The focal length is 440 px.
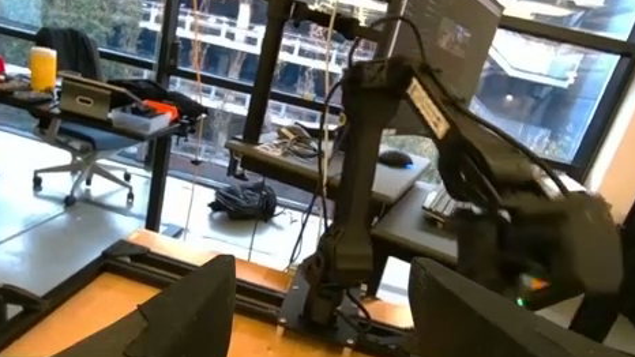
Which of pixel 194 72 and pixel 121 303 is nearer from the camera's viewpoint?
pixel 121 303

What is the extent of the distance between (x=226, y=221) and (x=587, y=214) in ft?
9.245

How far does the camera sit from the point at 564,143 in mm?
3480

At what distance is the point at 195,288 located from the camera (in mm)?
82

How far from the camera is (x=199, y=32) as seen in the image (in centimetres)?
344.5

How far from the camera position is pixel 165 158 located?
7.580 ft

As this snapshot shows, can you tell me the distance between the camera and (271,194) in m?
3.299

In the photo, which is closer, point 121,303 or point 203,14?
point 121,303

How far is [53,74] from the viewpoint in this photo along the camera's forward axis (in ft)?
7.014

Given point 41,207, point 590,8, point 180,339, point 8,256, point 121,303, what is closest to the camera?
point 180,339

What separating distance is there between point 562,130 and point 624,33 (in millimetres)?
736

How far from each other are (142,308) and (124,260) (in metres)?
0.734

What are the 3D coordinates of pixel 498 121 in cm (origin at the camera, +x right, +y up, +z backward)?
(137.0, 42.8, -350.2)

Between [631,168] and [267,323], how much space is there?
319.2cm

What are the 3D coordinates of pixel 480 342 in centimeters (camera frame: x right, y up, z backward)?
(2.7, -2.7, -7.4)

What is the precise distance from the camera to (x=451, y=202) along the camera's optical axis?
50.17 inches

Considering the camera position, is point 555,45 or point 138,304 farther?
point 555,45

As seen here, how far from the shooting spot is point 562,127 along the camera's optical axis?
3461 mm

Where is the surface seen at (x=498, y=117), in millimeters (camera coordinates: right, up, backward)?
(1368, 459, -3498)

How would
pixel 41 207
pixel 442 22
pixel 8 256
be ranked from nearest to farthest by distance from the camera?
pixel 442 22 → pixel 8 256 → pixel 41 207

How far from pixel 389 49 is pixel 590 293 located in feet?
2.020

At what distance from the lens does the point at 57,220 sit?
260.1cm

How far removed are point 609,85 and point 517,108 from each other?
2.017 feet
